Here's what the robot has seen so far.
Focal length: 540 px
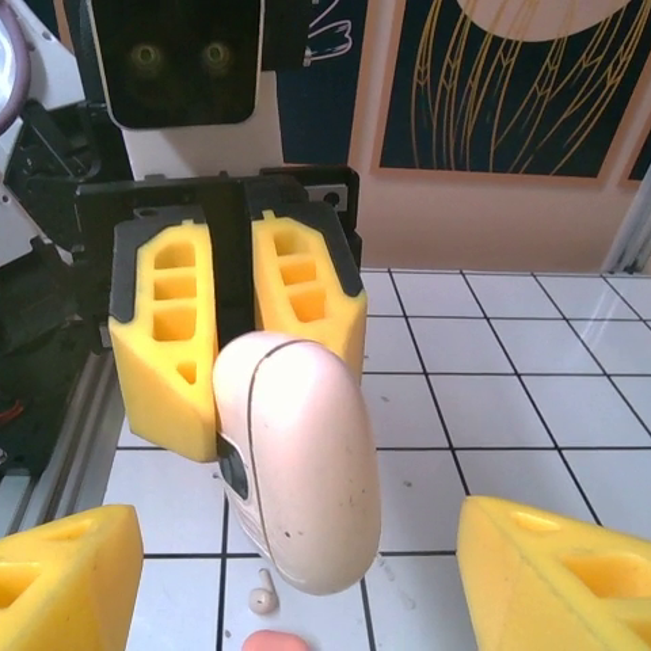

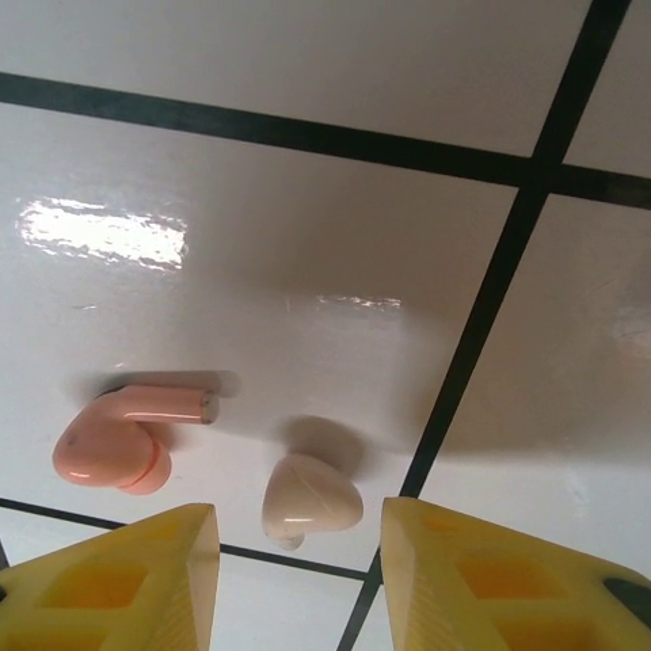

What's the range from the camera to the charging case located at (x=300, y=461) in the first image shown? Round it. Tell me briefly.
Around 4 inches.
